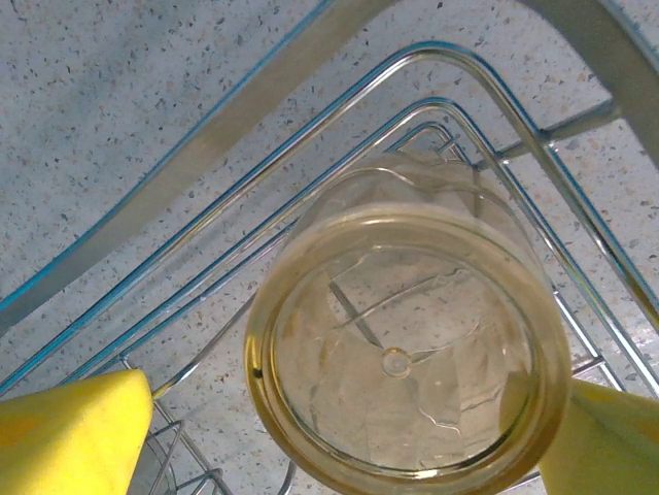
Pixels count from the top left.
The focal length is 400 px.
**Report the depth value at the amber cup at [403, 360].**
about 72mm

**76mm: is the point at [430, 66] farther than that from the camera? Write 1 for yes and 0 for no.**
1

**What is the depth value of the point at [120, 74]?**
about 186mm

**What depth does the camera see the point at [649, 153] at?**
about 138mm

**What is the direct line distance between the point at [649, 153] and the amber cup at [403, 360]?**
about 130mm

